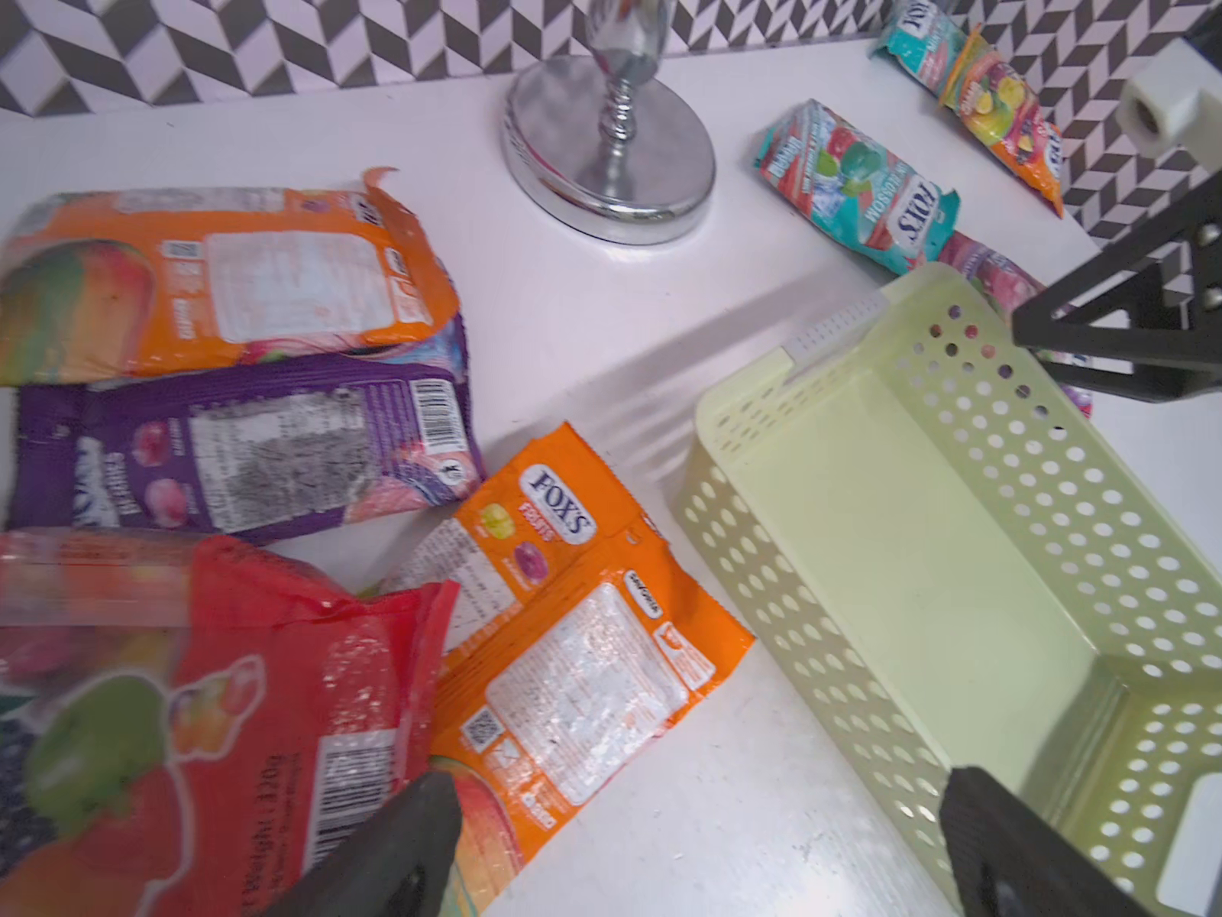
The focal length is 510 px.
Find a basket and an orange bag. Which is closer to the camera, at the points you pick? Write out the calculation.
Basket: pixel (991, 616), depth ≈ 30.9 cm
Orange bag: pixel (594, 641), depth ≈ 21.7 cm
Comparison: 21.7 < 30.9
Closer to the camera: orange bag
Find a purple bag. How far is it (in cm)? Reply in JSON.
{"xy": [293, 447], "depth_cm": 21.6}
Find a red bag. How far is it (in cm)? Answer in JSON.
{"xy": [166, 711], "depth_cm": 15.0}
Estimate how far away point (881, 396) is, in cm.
35.3
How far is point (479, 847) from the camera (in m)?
0.186
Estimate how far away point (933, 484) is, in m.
0.334
